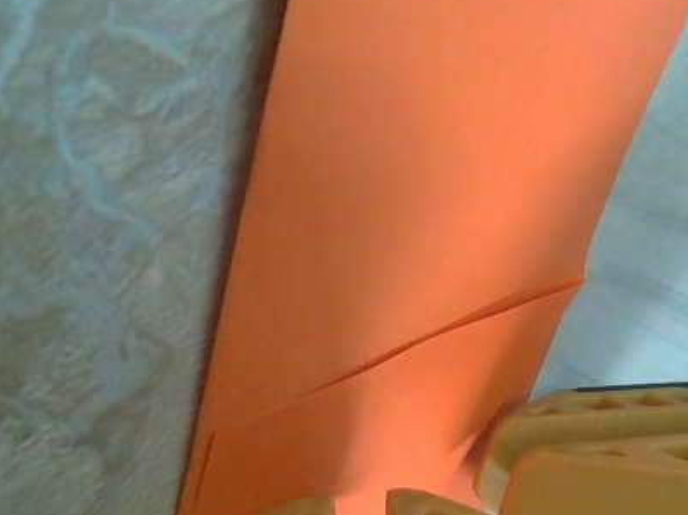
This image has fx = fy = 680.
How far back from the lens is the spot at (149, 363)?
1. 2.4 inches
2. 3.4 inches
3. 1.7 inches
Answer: 1
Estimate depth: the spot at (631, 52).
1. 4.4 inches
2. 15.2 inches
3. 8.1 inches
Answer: 1
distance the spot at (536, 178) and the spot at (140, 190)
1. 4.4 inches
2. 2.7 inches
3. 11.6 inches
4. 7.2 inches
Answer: 2
